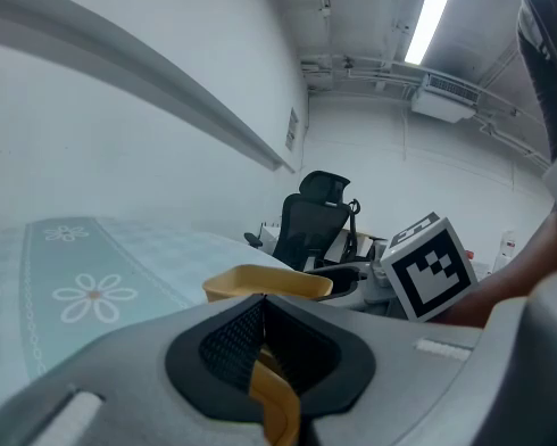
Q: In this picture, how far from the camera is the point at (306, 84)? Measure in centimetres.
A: 257.3 centimetres
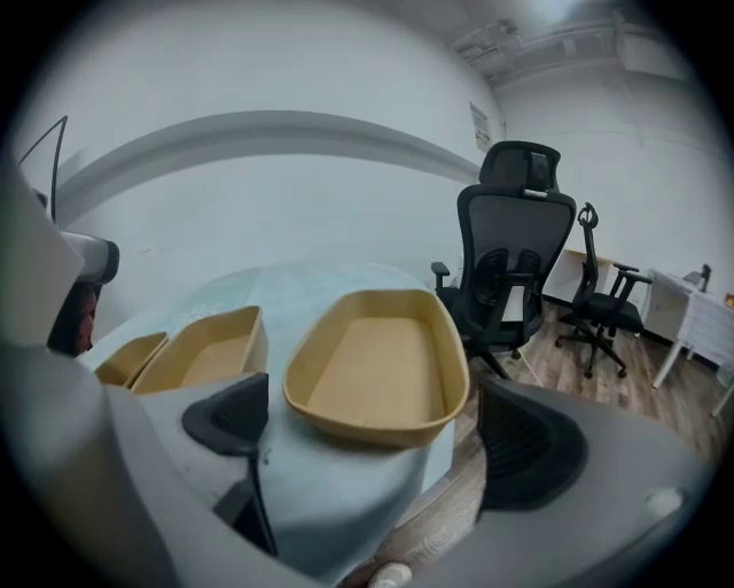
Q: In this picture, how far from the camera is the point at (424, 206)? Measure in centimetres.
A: 130.4 centimetres
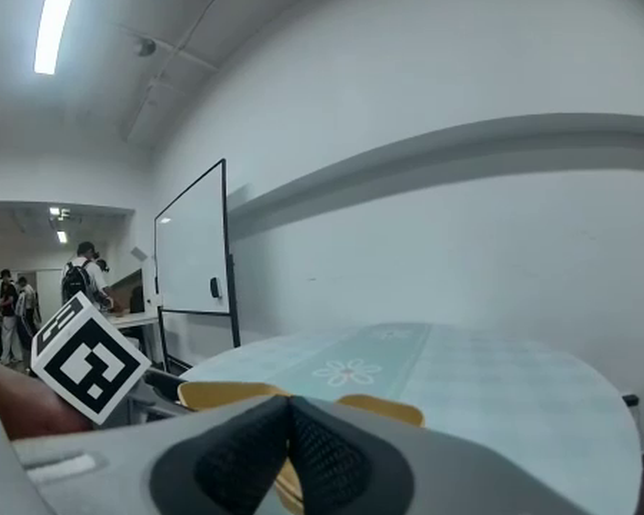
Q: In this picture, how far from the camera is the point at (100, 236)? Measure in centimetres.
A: 338.9 centimetres
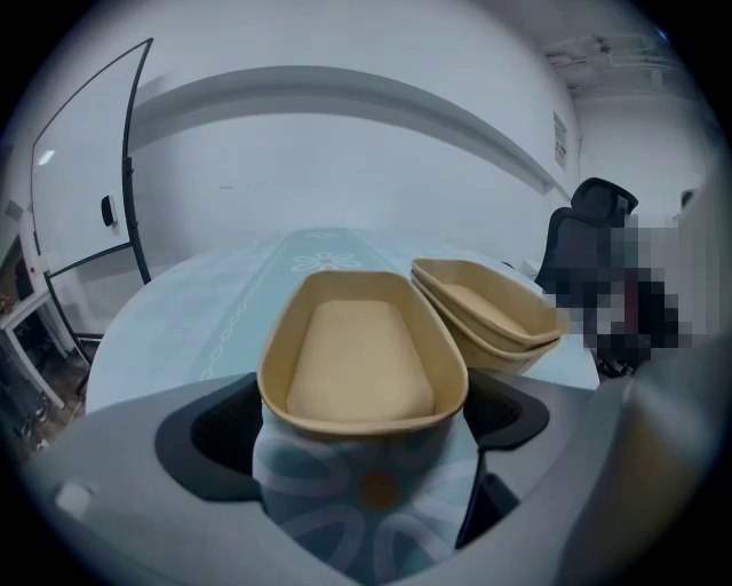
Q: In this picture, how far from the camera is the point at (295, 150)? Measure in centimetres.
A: 65.1 centimetres
